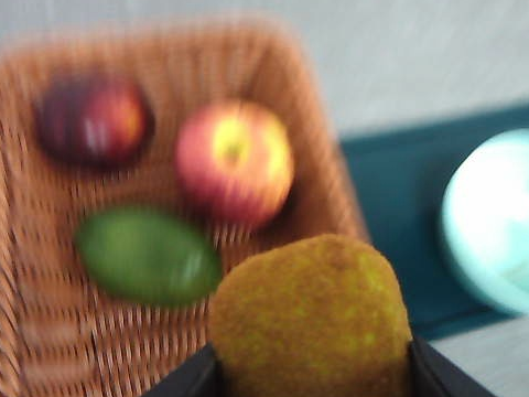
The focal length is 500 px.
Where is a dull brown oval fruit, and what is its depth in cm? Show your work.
Location: (312, 365)
Edges: (222, 366), (408, 365)
Apparent size = sqrt((408 - 222)^2 + (366 - 365)^2) = 186 px
True size ≈ 4.0 cm
Distance from the camera = focal length * true size / apparent size = 500 * 4.0 / 186 = 10.8 cm
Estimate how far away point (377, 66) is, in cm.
41.3
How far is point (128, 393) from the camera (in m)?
0.285
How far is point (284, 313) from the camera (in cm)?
10.5
